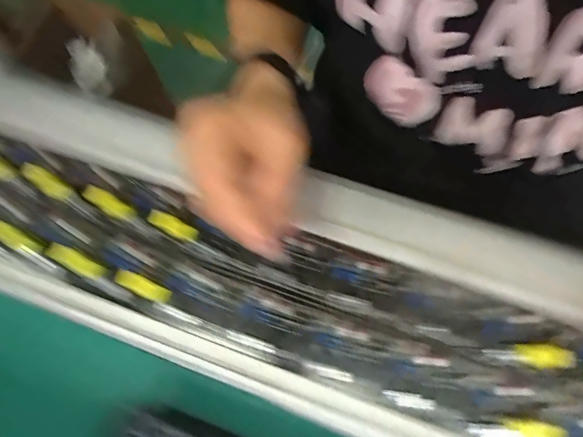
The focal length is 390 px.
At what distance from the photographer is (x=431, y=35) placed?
0.251 meters

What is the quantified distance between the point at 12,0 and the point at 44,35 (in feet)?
0.499

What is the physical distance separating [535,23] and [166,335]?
299 mm

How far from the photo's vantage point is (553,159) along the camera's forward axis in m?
0.304

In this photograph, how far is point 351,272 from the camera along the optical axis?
10.85 inches

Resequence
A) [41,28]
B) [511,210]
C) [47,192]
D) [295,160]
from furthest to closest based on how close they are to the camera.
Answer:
[41,28] → [511,210] → [47,192] → [295,160]

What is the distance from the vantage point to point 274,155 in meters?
0.231

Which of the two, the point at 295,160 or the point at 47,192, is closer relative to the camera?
the point at 295,160

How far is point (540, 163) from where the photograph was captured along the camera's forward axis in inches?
12.19

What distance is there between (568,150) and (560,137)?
0.017m

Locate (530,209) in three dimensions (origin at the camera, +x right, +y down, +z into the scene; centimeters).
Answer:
(25.4, -0.9, 41.0)

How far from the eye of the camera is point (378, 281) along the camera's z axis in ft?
0.898

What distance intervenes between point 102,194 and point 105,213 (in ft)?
0.046

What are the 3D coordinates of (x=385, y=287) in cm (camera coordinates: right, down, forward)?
(6.6, 4.8, 27.3)

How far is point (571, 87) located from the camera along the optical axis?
0.767 feet

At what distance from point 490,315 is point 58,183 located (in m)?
0.320

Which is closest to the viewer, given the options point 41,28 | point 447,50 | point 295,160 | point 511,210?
point 295,160

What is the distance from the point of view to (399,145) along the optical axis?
448 millimetres

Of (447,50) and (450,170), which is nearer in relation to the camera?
(447,50)

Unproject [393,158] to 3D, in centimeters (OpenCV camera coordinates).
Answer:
(11.7, -7.0, 44.9)

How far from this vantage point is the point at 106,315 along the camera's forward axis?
265 mm

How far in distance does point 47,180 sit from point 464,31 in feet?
0.993
